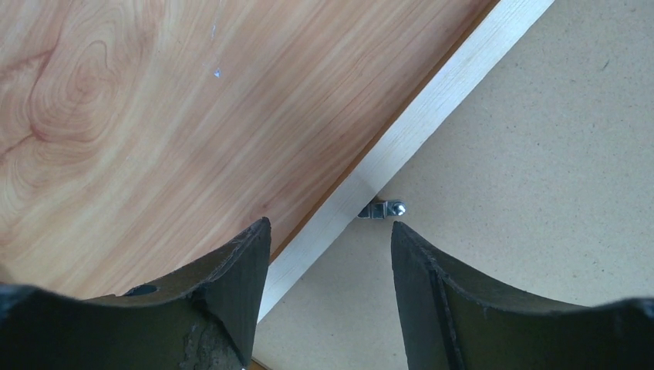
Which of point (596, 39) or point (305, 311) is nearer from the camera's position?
point (596, 39)

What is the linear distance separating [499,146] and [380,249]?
0.074 metres

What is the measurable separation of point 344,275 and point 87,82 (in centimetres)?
15.8

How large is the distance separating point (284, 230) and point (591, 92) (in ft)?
0.498

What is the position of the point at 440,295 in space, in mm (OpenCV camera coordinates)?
(27, 27, 83)

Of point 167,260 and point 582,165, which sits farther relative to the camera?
point 167,260

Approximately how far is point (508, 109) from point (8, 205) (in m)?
0.262

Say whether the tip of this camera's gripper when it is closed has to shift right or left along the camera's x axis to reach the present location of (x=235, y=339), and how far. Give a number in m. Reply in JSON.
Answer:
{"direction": "left", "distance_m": 0.026}

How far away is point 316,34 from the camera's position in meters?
0.143

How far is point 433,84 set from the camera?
0.436 feet

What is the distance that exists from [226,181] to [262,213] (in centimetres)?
2.4

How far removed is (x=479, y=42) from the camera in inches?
4.99

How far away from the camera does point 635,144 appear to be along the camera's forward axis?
0.144 m

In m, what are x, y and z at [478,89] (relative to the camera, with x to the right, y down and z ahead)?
(0.063, -0.043, 0.143)

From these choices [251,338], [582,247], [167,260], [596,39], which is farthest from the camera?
[167,260]

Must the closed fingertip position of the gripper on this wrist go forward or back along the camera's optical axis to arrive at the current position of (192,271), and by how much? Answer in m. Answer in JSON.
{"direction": "back", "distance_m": 0.062}

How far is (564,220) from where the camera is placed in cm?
15.7

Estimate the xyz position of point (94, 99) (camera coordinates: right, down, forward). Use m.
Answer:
(-0.116, -0.043, 0.160)

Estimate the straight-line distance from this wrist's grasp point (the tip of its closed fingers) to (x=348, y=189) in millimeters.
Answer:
19

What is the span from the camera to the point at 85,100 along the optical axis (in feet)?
0.526

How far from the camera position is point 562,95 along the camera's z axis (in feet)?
0.462

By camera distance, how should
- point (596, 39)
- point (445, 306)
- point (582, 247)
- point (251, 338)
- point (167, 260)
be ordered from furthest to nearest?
point (167, 260) > point (582, 247) > point (596, 39) > point (251, 338) > point (445, 306)

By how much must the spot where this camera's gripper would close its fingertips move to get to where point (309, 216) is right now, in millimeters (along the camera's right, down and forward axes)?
(-10, -4, 13)

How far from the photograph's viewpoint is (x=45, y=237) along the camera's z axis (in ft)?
0.609

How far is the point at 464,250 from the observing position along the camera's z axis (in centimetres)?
16.6

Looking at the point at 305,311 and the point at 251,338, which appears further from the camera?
the point at 305,311

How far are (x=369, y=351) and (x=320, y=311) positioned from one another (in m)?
0.038
